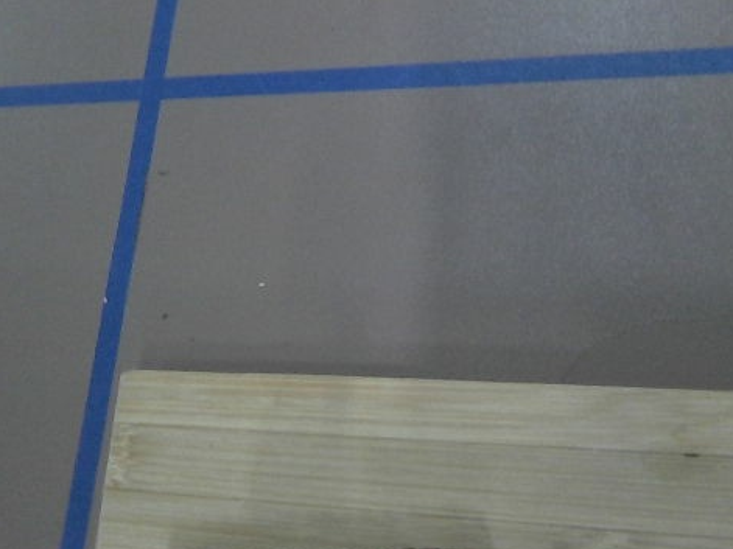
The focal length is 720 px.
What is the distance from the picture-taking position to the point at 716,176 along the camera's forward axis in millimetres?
244

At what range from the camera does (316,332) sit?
0.269m

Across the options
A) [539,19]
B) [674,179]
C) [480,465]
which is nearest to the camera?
[480,465]

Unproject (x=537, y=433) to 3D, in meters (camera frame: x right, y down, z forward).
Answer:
(0.053, 0.049, 0.221)

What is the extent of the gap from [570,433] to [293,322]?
0.110m

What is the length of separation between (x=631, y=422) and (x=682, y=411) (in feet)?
0.050

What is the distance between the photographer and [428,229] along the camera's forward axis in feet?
0.876

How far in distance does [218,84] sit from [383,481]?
0.180 m

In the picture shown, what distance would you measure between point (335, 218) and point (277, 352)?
0.056 m

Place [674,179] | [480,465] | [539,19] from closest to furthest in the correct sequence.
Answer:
1. [480,465]
2. [674,179]
3. [539,19]

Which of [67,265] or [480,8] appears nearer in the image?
[480,8]

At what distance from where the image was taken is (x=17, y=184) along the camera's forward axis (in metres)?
0.325

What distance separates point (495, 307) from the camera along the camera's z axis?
0.253m

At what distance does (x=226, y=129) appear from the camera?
30.2 cm

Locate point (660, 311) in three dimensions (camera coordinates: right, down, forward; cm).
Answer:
(9.9, 1.3, 23.7)

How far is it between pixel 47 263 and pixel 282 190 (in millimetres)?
108

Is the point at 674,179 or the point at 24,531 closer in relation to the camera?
the point at 674,179

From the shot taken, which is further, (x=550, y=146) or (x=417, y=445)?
(x=550, y=146)

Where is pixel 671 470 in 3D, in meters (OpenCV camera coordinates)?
(0.090, 0.058, 0.207)

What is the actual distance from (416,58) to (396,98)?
1.9cm

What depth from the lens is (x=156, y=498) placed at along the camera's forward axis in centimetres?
25.0

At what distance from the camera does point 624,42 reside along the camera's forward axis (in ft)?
0.869

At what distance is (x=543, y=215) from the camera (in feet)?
0.842
